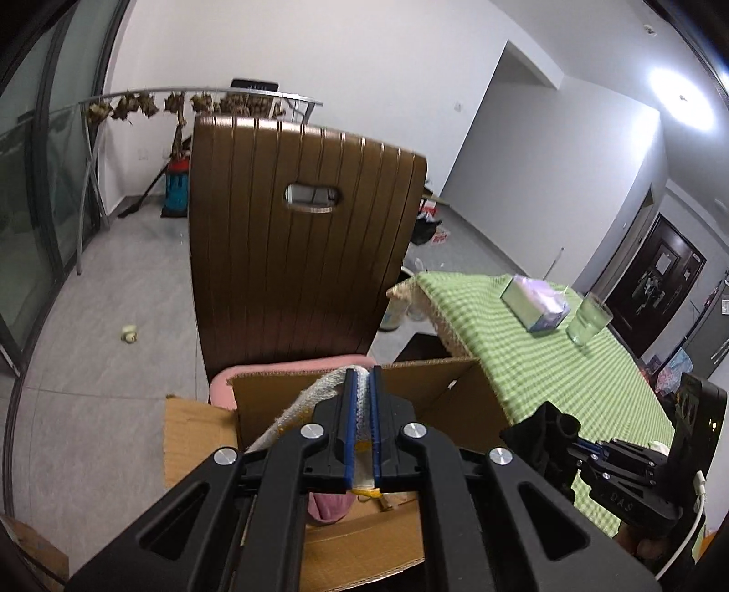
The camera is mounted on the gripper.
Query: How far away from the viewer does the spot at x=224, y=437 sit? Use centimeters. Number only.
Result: 24.4
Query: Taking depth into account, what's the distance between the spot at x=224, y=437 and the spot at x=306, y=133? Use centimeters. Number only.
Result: 42.5
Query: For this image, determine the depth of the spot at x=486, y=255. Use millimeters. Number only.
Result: 3024
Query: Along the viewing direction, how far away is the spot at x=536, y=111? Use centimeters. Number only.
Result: 236.7
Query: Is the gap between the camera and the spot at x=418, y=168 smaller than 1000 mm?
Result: Yes.
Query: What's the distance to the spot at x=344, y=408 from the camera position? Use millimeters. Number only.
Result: 91
